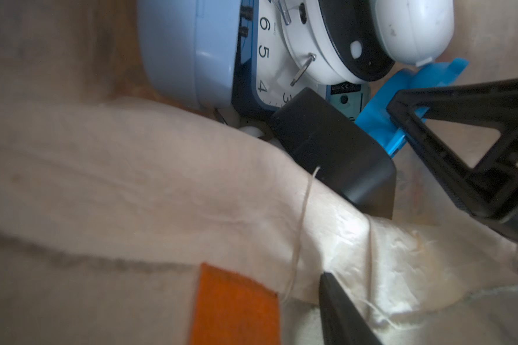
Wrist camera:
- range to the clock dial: 0.184 m
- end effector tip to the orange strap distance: 0.028 m
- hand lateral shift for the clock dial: 0.004 m to the left
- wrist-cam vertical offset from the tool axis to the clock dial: 0.090 m up
